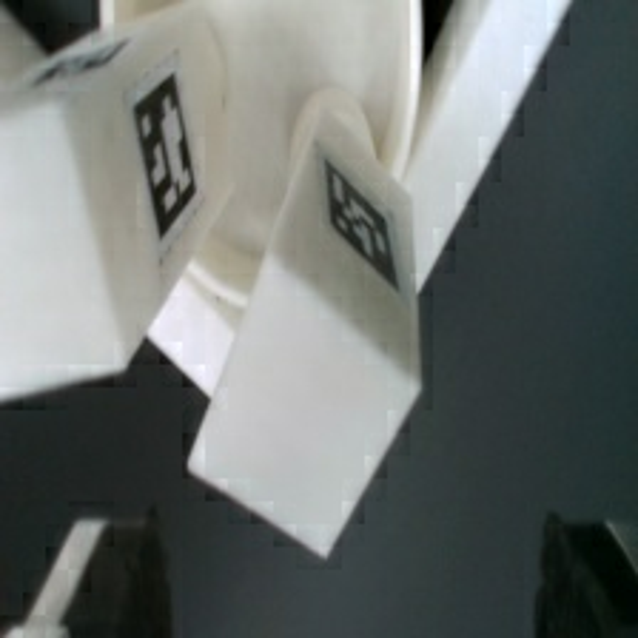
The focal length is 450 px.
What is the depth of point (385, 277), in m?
0.105
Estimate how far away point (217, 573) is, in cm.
24.2
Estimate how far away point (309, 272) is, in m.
0.084
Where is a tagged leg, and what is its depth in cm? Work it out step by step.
Pixel: (300, 385)
Opposite edges: (252, 299), (418, 352)
Apparent size = √((418 − 252)² + (352 − 299)²) = 174 px
Real size ≈ 3.6 cm
Depth = focal length × real size / apparent size = 450 × 3.6 / 174 = 9.3 cm
